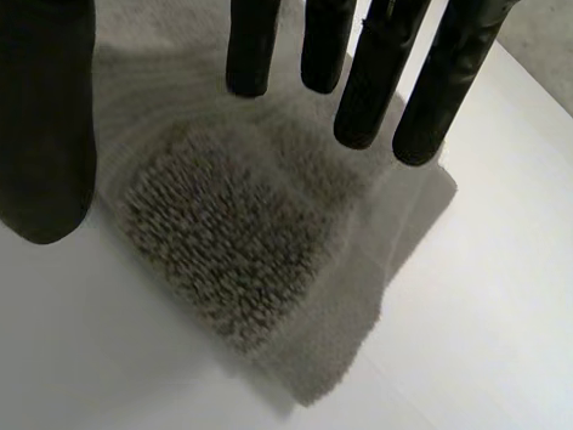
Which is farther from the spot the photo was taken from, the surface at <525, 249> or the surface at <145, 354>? The surface at <525, 249> sits farther back.
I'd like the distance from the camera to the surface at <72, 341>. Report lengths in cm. Close to 11.7 centimeters.
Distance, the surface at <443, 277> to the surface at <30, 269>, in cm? I get 17.7 centimeters.
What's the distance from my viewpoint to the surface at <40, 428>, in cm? Approximately 10.5 centimeters.
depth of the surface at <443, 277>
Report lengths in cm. It's 22.8 centimeters away.
